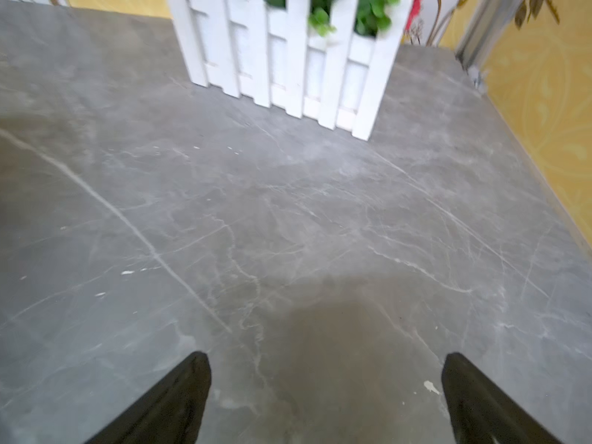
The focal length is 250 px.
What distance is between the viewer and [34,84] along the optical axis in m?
0.271

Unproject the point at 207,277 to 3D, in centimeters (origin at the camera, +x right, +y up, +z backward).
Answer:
(-6.0, -3.6, -17.9)

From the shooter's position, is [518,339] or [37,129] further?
[37,129]

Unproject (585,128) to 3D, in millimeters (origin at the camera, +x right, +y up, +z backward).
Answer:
(332, 100, -253)

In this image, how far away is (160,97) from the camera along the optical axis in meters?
0.275

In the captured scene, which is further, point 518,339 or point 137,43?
point 137,43

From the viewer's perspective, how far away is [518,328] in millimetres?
173

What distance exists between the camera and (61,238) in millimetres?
188

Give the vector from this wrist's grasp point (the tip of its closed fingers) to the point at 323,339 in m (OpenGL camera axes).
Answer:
(0.008, -0.021, -0.069)

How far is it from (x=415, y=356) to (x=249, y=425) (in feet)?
0.360

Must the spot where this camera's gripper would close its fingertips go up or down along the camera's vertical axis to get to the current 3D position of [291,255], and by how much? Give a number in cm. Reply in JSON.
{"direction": "up", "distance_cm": 2.7}

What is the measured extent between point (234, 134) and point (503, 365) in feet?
0.928

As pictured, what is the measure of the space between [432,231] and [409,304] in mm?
71

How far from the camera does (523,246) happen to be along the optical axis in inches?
8.28

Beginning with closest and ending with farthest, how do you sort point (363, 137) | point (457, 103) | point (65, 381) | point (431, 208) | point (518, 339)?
1. point (65, 381)
2. point (518, 339)
3. point (431, 208)
4. point (363, 137)
5. point (457, 103)

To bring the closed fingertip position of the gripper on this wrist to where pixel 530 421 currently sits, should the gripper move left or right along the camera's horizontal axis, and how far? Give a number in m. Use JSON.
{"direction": "right", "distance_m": 0.050}

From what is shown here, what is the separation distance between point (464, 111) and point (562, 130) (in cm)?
11.3

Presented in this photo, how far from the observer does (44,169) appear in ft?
0.714

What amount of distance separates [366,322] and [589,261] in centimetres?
23.5

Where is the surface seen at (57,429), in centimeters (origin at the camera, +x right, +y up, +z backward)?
(-11.8, -9.6, -13.7)

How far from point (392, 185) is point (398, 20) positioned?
12.2cm

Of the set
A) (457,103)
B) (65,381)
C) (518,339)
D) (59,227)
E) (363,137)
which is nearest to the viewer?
(65,381)

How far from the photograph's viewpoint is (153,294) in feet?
0.564

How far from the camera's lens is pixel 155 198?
0.683ft

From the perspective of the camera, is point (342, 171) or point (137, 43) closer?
point (342, 171)

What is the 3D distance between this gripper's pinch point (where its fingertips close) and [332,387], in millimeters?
71

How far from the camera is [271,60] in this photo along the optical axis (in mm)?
243
